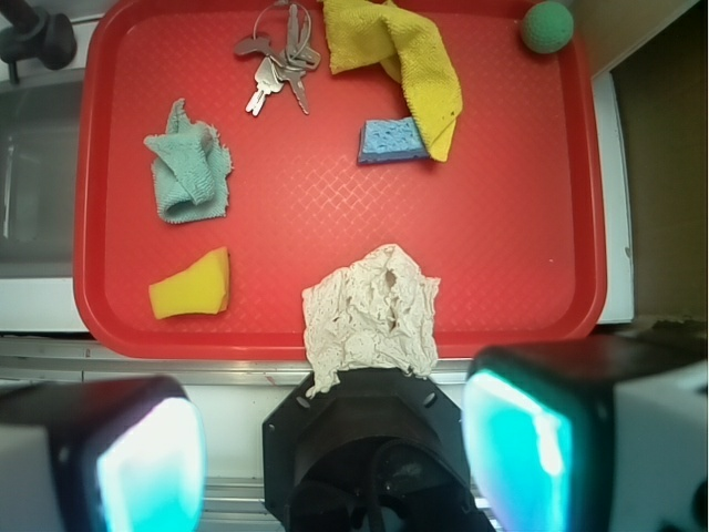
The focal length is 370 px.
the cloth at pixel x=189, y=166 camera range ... 0.27 metres
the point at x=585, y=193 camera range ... 0.30 metres
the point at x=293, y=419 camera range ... 0.27 metres
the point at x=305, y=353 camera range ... 0.28 metres
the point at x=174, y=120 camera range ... 0.29 metres
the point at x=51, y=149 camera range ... 0.30 metres
